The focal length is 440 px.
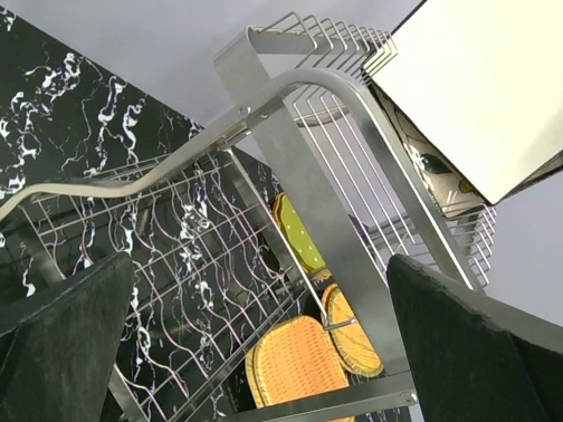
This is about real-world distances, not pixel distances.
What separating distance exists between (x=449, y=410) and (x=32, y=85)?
62.8 centimetres

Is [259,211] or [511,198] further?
[511,198]

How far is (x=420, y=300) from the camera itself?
0.119 m

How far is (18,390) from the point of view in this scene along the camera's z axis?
0.250 feet

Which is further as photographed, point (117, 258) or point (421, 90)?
point (421, 90)

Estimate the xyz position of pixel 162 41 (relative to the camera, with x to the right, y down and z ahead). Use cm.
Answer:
(-18.0, -25.6, 64.5)

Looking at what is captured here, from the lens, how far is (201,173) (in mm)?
737

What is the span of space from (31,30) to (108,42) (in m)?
0.104

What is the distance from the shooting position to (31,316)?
0.084 m

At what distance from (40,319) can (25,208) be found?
1.549 ft

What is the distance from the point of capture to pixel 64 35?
622 millimetres

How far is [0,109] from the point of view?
514 millimetres

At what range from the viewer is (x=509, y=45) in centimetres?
43.9

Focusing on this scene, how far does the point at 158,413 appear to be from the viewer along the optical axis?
513 mm

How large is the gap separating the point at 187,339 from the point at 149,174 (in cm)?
35.7

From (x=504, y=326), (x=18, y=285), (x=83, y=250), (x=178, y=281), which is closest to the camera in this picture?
(x=504, y=326)

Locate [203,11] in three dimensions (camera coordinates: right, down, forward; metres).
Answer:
(-0.110, -0.283, 0.607)

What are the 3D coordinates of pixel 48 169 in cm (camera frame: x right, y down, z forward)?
(-29.2, -5.2, 53.3)

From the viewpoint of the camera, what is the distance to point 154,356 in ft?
1.771

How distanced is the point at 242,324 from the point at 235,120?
19.10 inches

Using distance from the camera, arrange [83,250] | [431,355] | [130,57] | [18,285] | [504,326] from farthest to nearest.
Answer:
1. [130,57]
2. [83,250]
3. [18,285]
4. [431,355]
5. [504,326]

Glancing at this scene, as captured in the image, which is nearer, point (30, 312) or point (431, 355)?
point (30, 312)

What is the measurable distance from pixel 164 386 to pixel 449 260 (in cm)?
43.6
